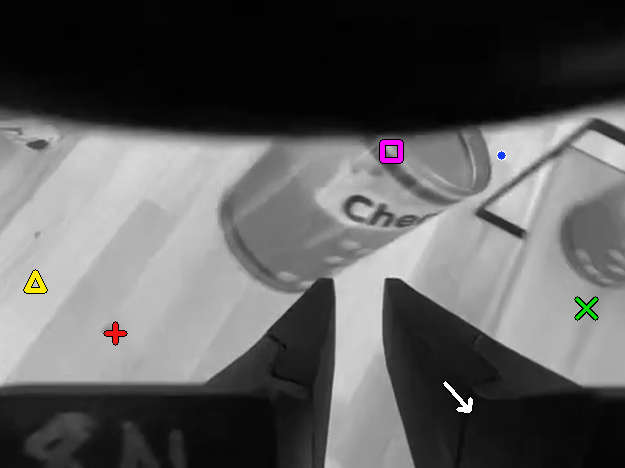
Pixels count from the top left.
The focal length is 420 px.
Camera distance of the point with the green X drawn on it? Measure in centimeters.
28.8
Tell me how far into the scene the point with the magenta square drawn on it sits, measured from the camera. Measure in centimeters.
13.1
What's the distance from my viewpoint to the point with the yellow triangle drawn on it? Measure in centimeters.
40.1
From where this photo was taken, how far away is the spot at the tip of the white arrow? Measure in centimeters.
6.1
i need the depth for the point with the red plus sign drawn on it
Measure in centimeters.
39.4
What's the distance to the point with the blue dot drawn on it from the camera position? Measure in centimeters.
49.0
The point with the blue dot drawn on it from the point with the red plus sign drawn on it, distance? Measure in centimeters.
45.6
